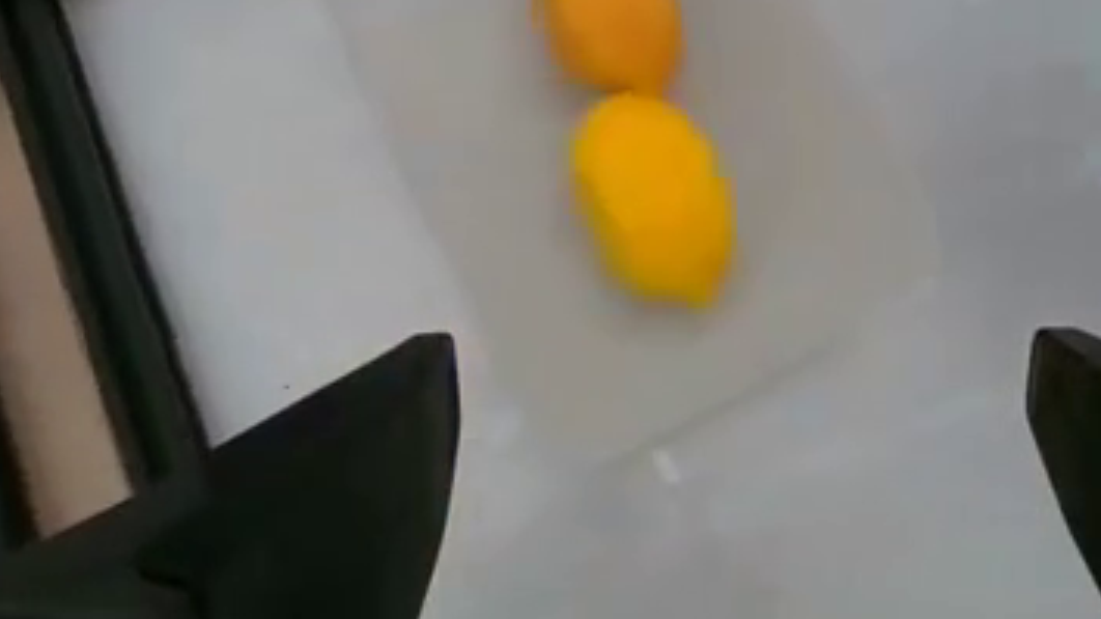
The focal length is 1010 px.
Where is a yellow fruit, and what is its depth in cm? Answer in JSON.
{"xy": [654, 200], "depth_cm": 30.1}
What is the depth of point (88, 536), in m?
0.063
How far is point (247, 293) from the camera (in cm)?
33.3
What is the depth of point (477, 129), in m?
0.353
